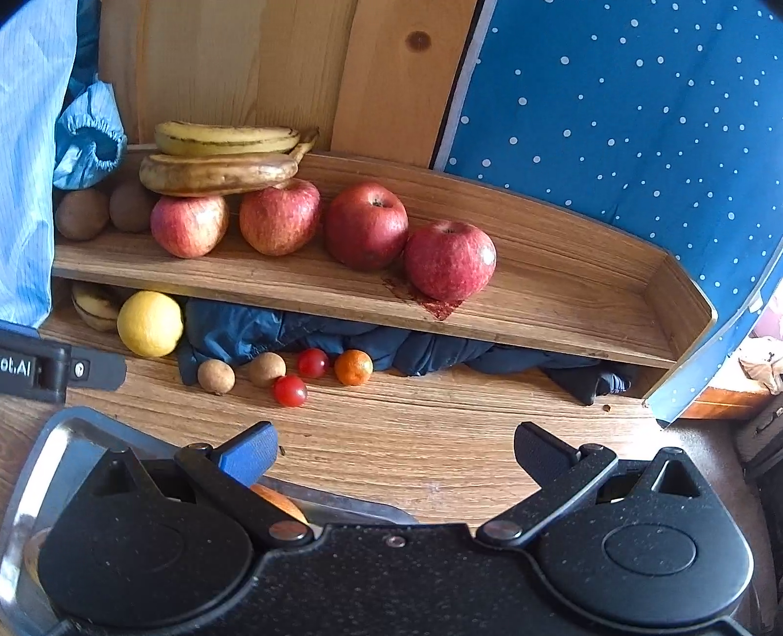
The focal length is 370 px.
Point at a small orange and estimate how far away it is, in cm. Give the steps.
Position in the image: (355, 365)
Edges: (333, 367), (373, 367)
Apparent size = 373 - 333 = 40 px
Actual size ~ 3.1 cm
Depth = focal length * actual size / apparent size = 370 * 3.1 / 40 = 28.7 cm
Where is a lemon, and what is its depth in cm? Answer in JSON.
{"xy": [150, 316], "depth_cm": 24.3}
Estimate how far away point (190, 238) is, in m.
0.235
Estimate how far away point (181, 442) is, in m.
0.231
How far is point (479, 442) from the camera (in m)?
0.287
